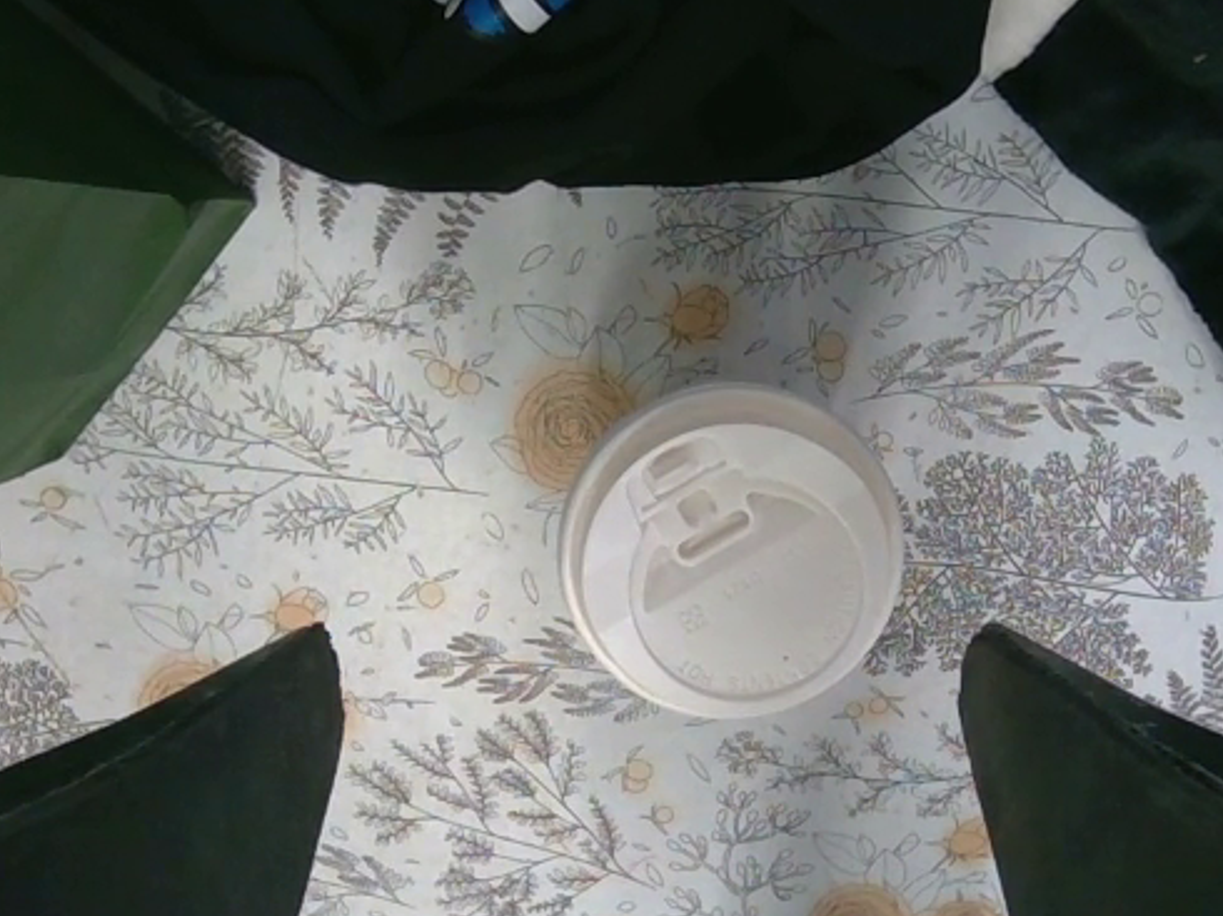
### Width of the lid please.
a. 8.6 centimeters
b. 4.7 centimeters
a

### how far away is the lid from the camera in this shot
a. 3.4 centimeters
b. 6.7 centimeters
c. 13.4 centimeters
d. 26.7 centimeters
d

